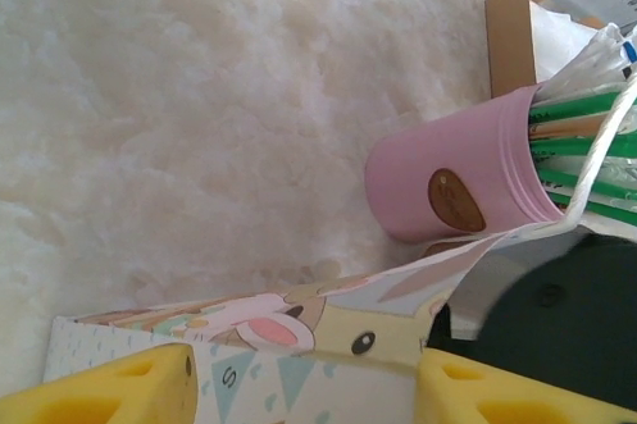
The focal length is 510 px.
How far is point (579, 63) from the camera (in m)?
0.30
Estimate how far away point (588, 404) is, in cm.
6.9
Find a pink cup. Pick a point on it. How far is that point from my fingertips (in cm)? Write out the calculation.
Where the fingertips would meet: pixel (299, 370), depth ≈ 9.4 cm
Pink cup: pixel (455, 174), depth ≈ 36.9 cm
Forward = object depth - fingertip depth = 36.9 - 9.4 = 27.5 cm
Right of the fingertips ≈ 11.7 cm
Down from the fingertips ≈ -4.3 cm
Distance = √(forward² + right² + down²) = √(27.5² + 11.7² + (-4.3)²) = 30.2 cm
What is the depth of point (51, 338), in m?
0.28
